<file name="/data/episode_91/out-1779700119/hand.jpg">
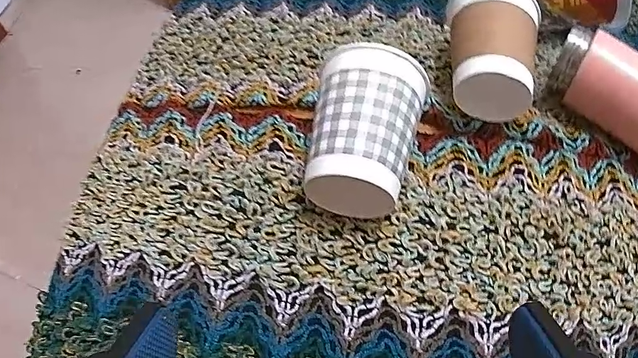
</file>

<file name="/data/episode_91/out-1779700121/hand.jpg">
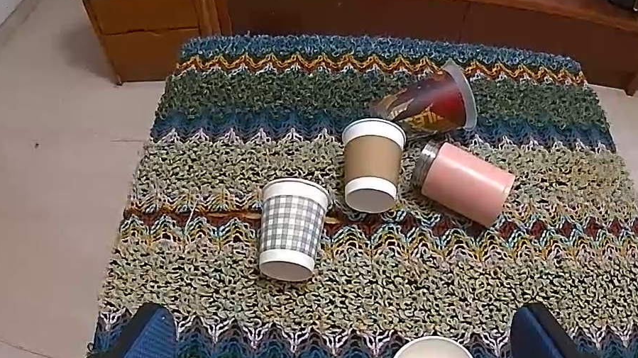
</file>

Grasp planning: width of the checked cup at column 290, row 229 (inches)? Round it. 2 inches.
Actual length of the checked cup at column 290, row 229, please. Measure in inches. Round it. 4 inches.
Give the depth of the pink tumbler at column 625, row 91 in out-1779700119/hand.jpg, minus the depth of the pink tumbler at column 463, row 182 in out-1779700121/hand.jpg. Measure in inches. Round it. -8 inches.
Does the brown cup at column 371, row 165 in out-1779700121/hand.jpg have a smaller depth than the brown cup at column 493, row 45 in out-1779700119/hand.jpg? No.
